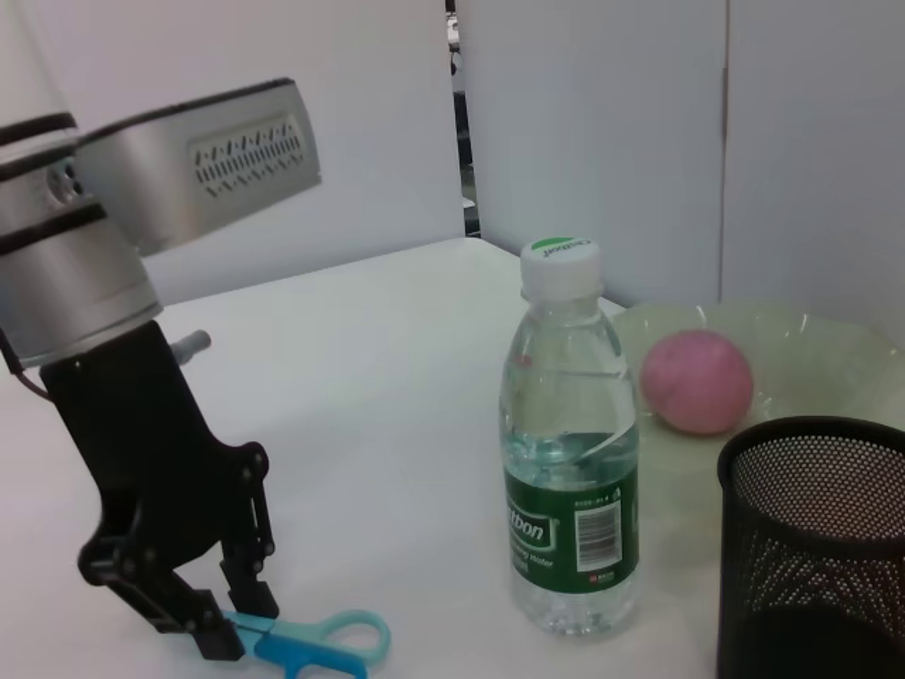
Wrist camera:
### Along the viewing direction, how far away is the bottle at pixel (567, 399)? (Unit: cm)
34.8 centimeters

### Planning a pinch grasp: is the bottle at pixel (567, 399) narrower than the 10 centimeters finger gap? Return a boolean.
True

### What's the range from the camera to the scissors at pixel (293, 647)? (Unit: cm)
39.1 centimeters

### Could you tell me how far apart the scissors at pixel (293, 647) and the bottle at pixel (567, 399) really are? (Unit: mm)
172 millimeters

